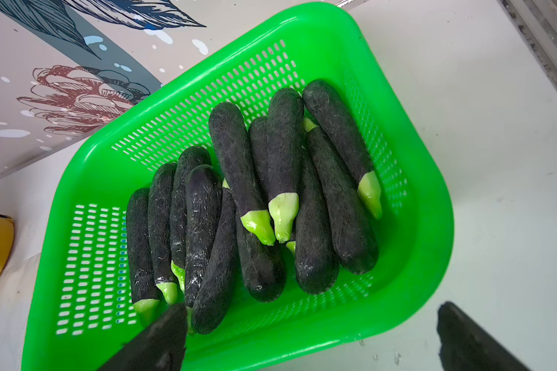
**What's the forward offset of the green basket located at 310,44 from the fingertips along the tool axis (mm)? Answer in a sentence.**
The approach depth from the fingertips to the green basket located at 310,44 is about 224 mm.

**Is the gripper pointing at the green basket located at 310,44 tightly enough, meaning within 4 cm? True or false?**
false

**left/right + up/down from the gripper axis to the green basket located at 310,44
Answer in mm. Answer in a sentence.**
Aligning the claw with the green basket located at 310,44 in gripper coordinates takes 4 mm to the left and 83 mm up.

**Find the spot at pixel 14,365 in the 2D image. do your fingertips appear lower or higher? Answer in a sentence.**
In the 2D image, the fingertips appear higher than the spot at pixel 14,365.

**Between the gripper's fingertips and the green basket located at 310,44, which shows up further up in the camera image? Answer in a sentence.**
In the camera image, the green basket located at 310,44 appears further up.

